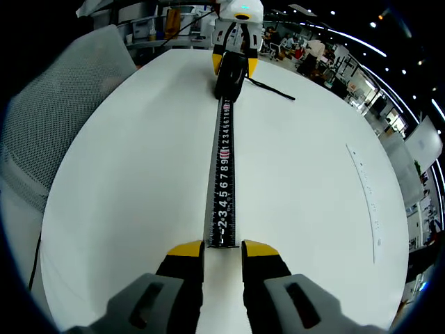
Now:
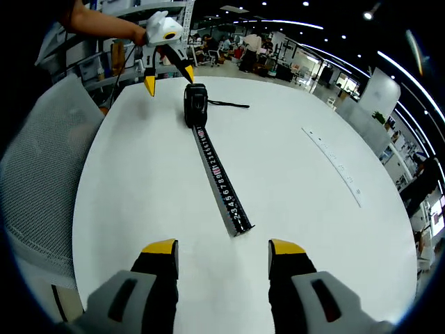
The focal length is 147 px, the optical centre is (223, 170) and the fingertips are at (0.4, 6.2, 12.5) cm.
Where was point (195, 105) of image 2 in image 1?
[228, 74]
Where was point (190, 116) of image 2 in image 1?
[221, 85]
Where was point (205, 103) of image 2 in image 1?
[242, 75]
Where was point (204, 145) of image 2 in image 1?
[223, 120]
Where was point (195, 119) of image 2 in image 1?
[225, 90]
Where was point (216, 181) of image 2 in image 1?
[218, 166]
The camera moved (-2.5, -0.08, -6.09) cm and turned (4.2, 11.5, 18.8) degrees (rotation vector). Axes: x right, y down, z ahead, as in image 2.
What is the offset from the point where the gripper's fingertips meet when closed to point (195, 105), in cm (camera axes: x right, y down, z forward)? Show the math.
In image 1: (228, 74)
Lens distortion: significant, but it mostly cancels in the depth
With the camera's turn undone = (228, 74) rotated by (-4.2, -11.5, -18.8) degrees = (170, 94)
Shift in x = 170 - 195 = -25 px
Pixels from centre = 170 - 223 = -53 px
Depth = (focal length * move right - pixels from centre * move ahead) / shift = (147 * (-2.5) - (-53) * (-6.09)) / (-25) = (-367.5 - 322.77) / (-25) = -690.27 / (-25) = 27.6 cm
Right of the camera: about -5.9 cm
Down from the camera: about -13.3 cm
From the fingertips = (right, down, depth) - fingertips = (-5.9, -13.3, 27.6) - (0.4, 6.2, 12.5) = (-6.3, -19.5, 15.1) cm
Would the fingertips close on that exact spot? no
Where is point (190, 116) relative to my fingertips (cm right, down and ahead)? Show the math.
In image 1: (221, 85)
Lens distortion: significant, but it mostly cancels in the depth
With the camera's turn undone = (221, 85) rotated by (-4.2, -11.5, -18.8) degrees = (166, 105)
Shift in x = 166 - 190 = -24 px
Pixels from centre = 166 - 223 = -57 px
Depth = (focal length * move right - pixels from centre * move ahead) / shift = (147 * (-2.5) - (-57) * (-6.09)) / (-24) = (-367.5 - 347.13) / (-24) = -714.63 / (-24) = 29.8 cm
Right of the camera: about -7.1 cm
Down from the camera: about -11.7 cm
From the fingertips = (right, down, depth) - fingertips = (-7.1, -11.7, 29.8) - (0.4, 6.2, 12.5) = (-7.5, -17.9, 17.3) cm
Would the fingertips close on that exact spot? no
